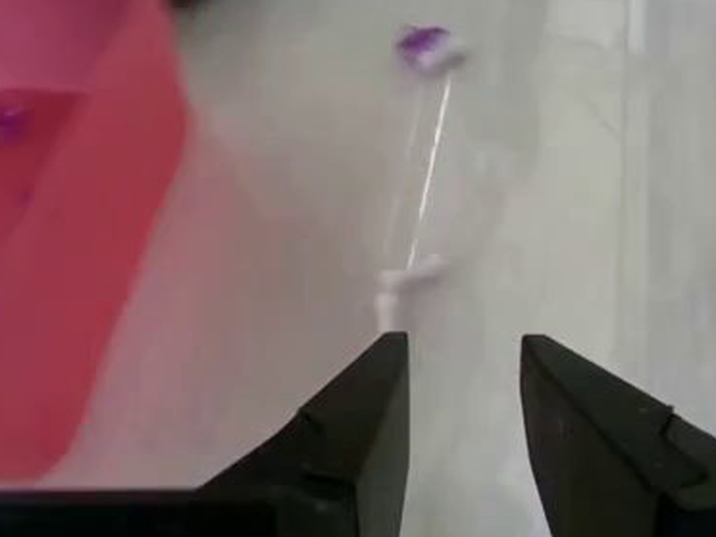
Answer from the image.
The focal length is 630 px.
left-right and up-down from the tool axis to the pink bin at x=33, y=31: 167 millimeters to the left and 54 millimeters up.
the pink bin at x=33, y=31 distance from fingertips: 248 millimeters.
